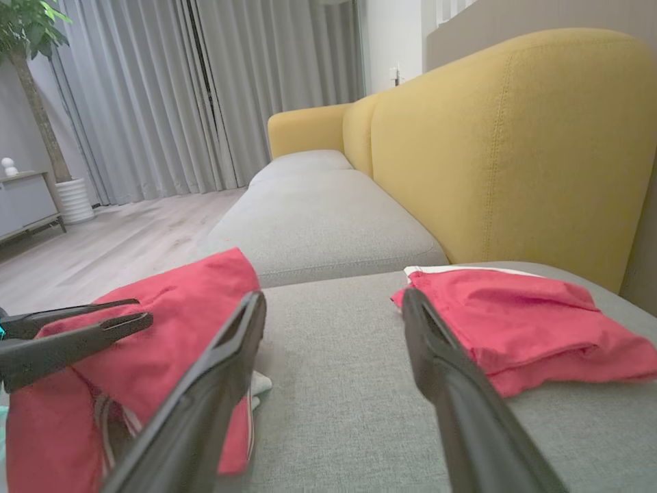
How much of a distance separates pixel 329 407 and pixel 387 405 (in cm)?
4.3

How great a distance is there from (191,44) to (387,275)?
3.69 meters

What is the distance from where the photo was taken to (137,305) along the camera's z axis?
0.24 m

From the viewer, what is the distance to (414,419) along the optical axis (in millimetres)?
227

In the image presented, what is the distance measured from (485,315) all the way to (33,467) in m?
0.32

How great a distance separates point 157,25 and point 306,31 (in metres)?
1.38

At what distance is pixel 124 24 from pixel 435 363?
4212 millimetres

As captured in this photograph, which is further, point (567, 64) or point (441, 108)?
point (441, 108)

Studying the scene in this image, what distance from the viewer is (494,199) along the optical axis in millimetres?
570

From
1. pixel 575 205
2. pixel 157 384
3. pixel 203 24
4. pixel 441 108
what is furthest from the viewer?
pixel 203 24

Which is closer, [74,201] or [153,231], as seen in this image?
[153,231]

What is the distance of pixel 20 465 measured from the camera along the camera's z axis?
170 millimetres

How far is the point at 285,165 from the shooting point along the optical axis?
2.00 meters

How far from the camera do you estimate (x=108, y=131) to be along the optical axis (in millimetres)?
3473

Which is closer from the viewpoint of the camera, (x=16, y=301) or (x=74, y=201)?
(x=16, y=301)

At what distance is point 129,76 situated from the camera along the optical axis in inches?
130.98

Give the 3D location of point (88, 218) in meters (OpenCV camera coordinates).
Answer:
(-2.158, -0.255, 3.027)

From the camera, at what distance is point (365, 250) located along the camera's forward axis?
2.107 ft

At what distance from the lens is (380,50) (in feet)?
8.35

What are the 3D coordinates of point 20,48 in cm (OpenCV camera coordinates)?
(-241.7, -156.3, 264.2)

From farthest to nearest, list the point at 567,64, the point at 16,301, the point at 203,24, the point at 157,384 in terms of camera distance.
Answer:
the point at 203,24
the point at 16,301
the point at 567,64
the point at 157,384

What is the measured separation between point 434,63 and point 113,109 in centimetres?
327.2

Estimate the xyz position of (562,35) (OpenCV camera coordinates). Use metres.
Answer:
(0.351, -0.316, 0.514)
